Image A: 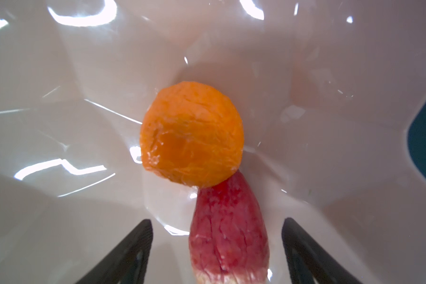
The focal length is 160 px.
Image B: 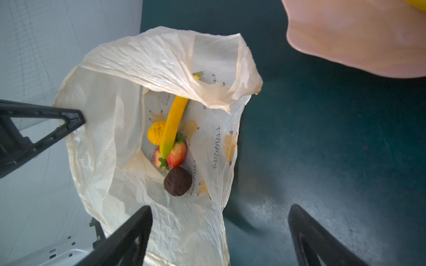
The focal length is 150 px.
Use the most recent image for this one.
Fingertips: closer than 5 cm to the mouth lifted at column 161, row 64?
No
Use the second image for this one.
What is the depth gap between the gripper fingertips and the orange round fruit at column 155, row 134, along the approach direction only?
Around 27.3 cm forward.
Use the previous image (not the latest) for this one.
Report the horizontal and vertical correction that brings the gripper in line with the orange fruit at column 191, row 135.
Move 1.0 cm to the left and 5.4 cm up to align with the orange fruit at column 191, row 135.
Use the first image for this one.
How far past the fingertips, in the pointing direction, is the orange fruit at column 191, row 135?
About 0.7 cm along the axis.
